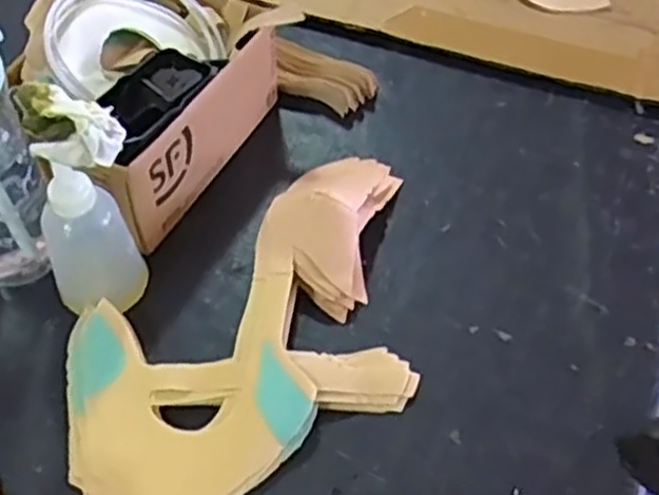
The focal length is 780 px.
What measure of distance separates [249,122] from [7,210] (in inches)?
8.68

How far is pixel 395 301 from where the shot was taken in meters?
0.60

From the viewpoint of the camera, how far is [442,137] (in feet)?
2.27

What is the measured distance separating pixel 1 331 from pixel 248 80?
0.932ft

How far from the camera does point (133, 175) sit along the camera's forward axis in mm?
553

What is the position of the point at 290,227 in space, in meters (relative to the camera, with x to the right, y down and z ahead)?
(-0.029, -0.015, 0.584)

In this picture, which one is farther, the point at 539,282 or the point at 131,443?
the point at 539,282

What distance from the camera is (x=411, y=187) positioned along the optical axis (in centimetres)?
66.5

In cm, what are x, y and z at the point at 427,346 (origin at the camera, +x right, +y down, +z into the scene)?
(7.1, 7.2, 57.4)

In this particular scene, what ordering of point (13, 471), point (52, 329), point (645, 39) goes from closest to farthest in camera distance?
point (13, 471)
point (52, 329)
point (645, 39)

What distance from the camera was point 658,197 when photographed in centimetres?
65.5

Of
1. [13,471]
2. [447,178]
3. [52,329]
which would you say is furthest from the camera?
[447,178]

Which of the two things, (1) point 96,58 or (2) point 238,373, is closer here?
(2) point 238,373

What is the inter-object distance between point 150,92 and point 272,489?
295mm

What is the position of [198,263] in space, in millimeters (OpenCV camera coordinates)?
(-105, 13, 623)

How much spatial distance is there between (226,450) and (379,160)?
28.2 centimetres

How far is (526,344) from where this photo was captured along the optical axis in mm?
576

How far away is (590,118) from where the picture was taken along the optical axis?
2.317ft

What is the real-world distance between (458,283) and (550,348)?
0.272ft

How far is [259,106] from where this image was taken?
0.68 metres

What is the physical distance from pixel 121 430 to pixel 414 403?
201 mm

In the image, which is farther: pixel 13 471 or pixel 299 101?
pixel 299 101

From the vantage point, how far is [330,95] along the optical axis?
70.9 centimetres
